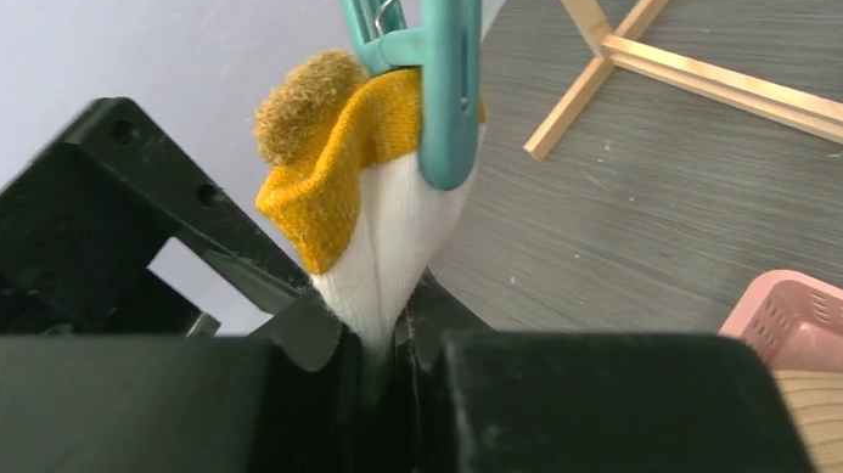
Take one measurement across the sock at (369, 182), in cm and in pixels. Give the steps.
Real span ≈ 3.9 cm
Endpoints: (291, 73), (427, 263)
Span in the image = sqrt((427 - 291)^2 + (263 - 73)^2) = 234 px
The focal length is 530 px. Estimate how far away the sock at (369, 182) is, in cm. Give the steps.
Depth = focal length * real span / span in the image = 530 * 3.9 / 234 = 8.8 cm
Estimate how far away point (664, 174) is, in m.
0.48
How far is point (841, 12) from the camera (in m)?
0.44
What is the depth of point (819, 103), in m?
0.38
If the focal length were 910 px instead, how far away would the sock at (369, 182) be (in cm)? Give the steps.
Depth = focal length * real span / span in the image = 910 * 3.9 / 234 = 15.2 cm
